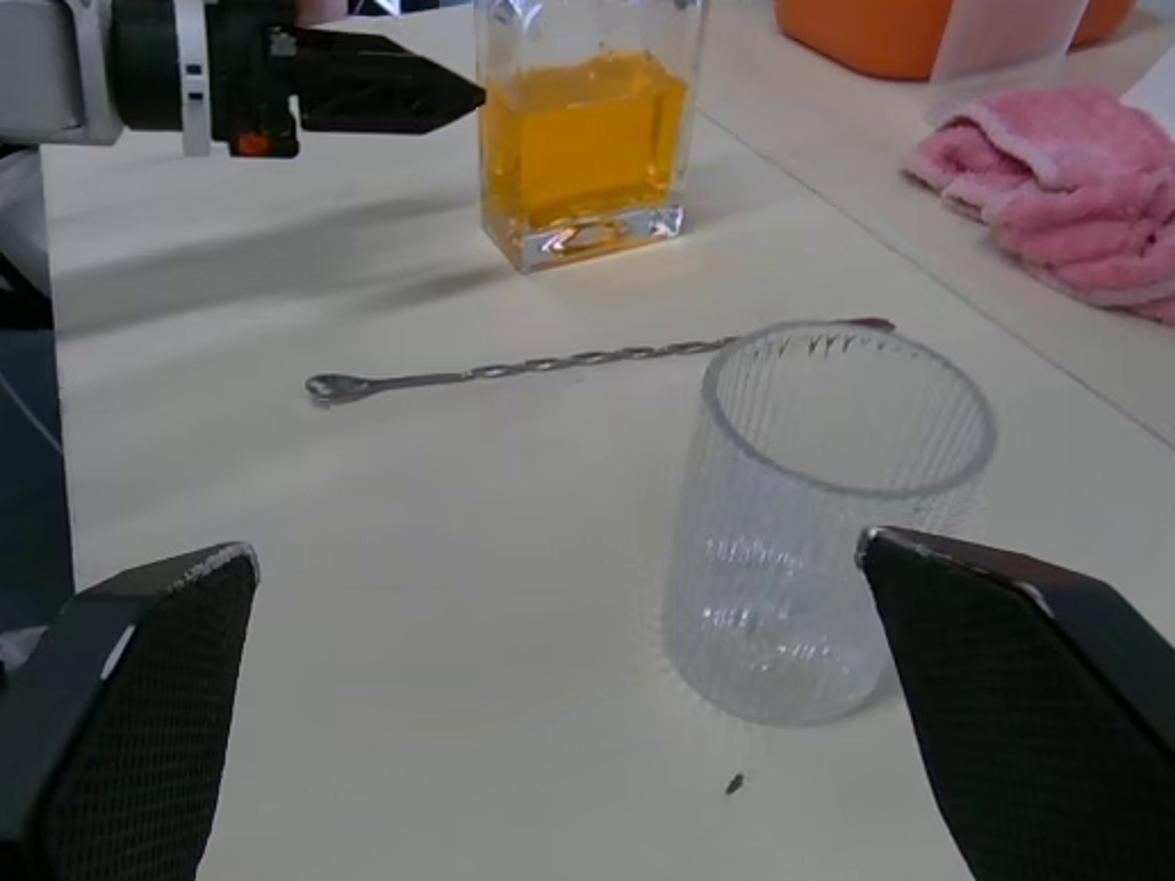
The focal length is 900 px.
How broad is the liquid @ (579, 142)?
9.1 centimeters
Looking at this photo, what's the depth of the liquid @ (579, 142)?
39.1 centimeters
